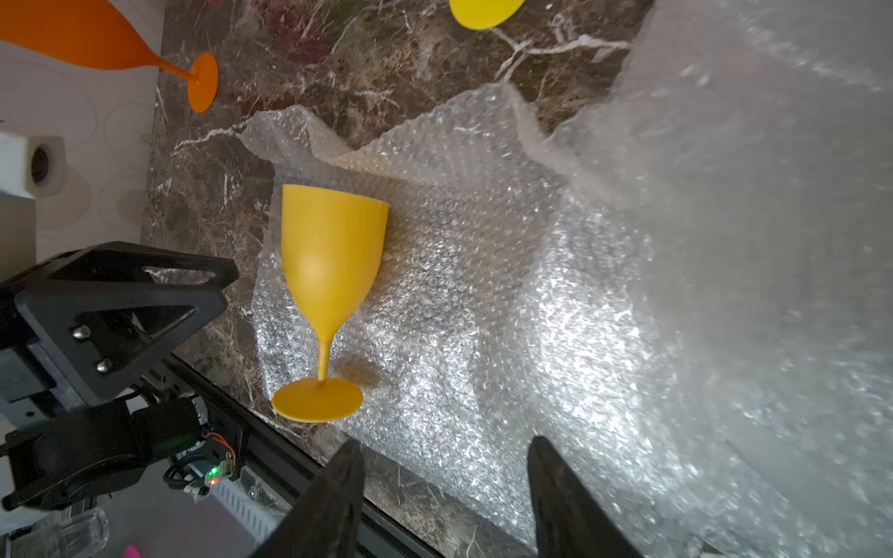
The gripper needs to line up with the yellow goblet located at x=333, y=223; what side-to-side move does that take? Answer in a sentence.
The lateral shift required before the jaws line up with the yellow goblet located at x=333, y=223 is 8 centimetres left.
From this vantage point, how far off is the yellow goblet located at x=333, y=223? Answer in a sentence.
From the look of it, the yellow goblet located at x=333, y=223 is 23 centimetres from the camera.
